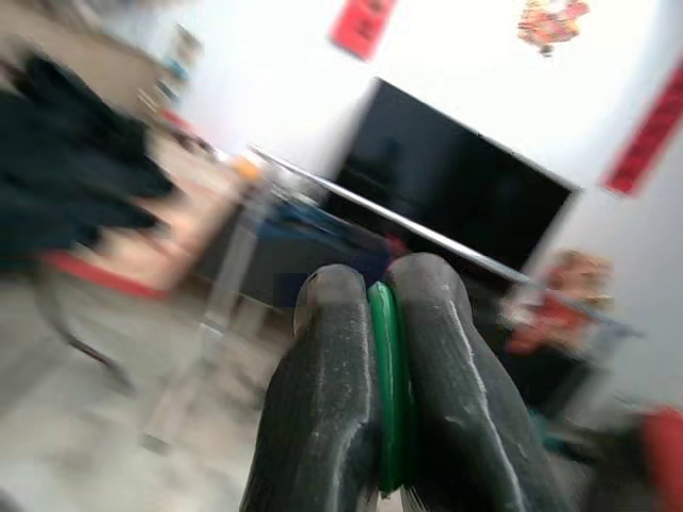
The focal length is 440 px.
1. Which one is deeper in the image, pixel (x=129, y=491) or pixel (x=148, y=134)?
pixel (x=129, y=491)
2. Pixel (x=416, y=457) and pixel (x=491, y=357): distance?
0.02 meters
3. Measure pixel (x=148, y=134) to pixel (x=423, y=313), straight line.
0.77 meters
